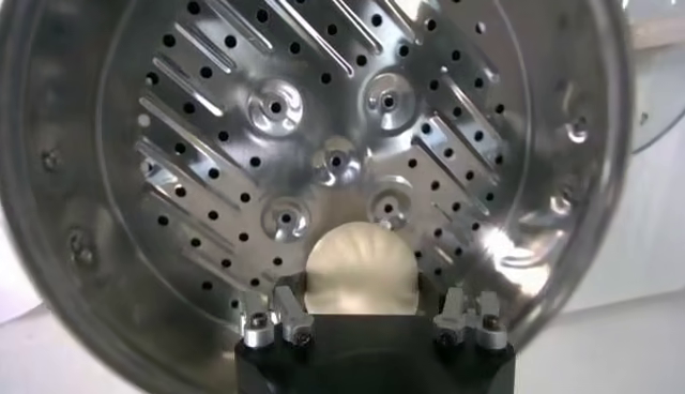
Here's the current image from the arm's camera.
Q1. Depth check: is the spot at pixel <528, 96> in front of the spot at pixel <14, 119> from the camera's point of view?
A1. no

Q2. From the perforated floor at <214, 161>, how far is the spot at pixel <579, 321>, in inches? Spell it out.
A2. twenty-one inches

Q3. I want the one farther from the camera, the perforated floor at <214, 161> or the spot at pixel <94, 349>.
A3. the perforated floor at <214, 161>

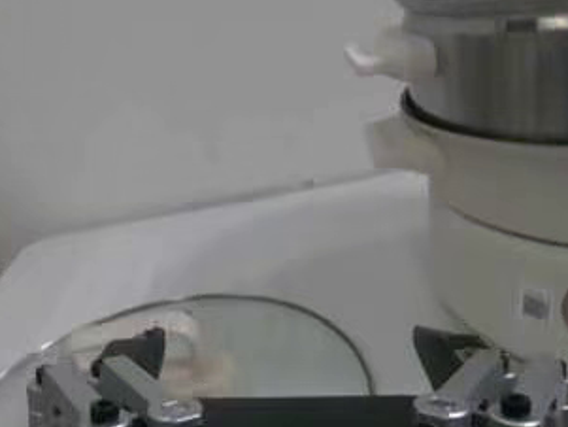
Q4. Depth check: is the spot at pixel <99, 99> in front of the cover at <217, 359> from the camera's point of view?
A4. no

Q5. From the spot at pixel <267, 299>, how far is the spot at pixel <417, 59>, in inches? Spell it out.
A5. nine inches

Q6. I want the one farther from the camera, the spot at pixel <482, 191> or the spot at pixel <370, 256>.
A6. the spot at pixel <370, 256>

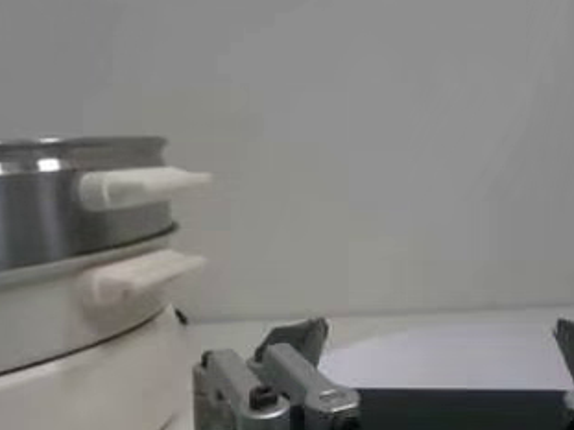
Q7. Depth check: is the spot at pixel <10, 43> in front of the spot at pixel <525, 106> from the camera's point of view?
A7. no

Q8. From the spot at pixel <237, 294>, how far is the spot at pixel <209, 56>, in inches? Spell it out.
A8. eleven inches

